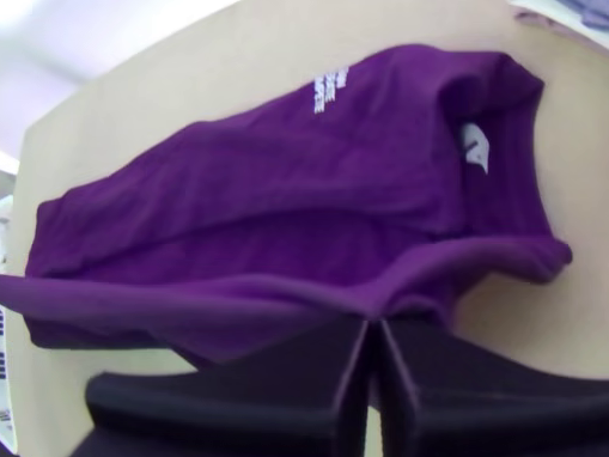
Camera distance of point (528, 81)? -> It's 23.2 cm away.
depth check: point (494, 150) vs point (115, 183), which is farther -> The more distant is point (115, 183).
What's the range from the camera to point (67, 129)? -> About 58.0 cm from the camera.
